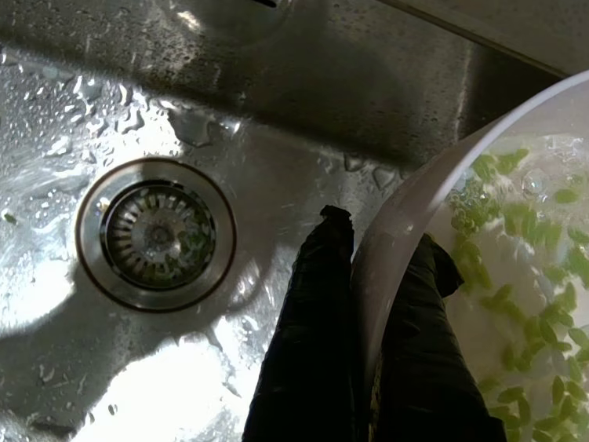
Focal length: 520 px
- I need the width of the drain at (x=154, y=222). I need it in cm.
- It measures about 12 centimeters.
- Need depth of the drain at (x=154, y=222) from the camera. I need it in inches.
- It's 16 inches away.
